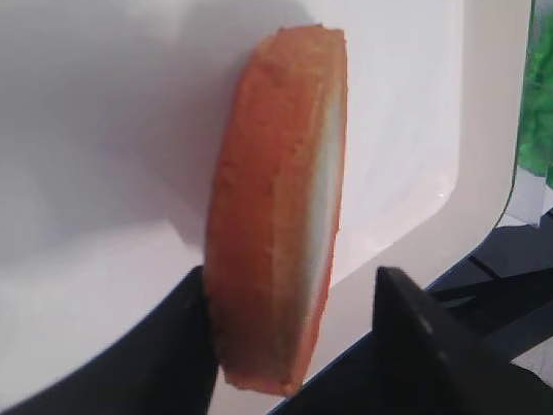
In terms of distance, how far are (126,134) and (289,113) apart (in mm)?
65

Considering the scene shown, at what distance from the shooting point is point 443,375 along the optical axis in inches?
3.00

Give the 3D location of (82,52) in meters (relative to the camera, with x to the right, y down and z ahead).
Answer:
(-0.047, -0.038, 0.124)

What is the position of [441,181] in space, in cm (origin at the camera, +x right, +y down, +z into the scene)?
(8.1, -1.3, 24.5)

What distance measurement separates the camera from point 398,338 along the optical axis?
4.01 inches

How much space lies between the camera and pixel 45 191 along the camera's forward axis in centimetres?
13.6

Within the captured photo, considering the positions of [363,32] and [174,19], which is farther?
[363,32]

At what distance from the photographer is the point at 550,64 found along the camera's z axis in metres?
0.225

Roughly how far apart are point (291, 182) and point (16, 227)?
8.3cm

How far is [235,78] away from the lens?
5.95 inches

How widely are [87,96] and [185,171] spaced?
0.038 meters

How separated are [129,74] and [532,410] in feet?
0.380

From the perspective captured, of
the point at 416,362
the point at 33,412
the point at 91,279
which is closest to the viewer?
the point at 33,412

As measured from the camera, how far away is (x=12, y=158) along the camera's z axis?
0.417 ft

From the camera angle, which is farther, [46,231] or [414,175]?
[414,175]

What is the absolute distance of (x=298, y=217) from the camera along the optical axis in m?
0.095

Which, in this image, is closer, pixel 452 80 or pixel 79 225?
pixel 79 225

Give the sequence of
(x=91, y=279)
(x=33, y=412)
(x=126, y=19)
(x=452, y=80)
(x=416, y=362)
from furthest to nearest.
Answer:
(x=452, y=80)
(x=91, y=279)
(x=126, y=19)
(x=416, y=362)
(x=33, y=412)

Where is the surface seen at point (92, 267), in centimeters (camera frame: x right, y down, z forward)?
(-5.4, 1.7, 15.4)

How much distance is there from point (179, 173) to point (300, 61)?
70 millimetres

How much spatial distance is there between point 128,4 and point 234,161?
59 millimetres

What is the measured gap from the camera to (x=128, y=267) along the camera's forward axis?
0.529 feet

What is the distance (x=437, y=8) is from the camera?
0.187 metres
